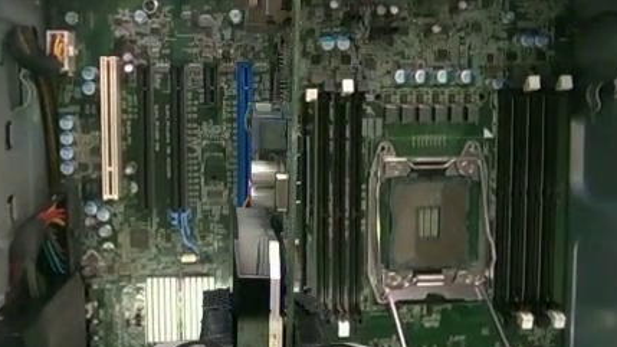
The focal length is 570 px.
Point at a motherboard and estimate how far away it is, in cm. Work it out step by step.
Position in the image: (427, 169)
Endpoints: (61, 168), (566, 175)
Span in the image = √((566 − 61)² + (175 − 168)²) = 505 px
Physical span ≈ 31.7 cm
Distance = focal length × physical span ÷ span in the image = 570 × 31.7 ÷ 505 = 35.8 cm
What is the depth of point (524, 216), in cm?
35.7
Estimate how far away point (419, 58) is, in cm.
35.3
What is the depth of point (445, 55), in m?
0.352
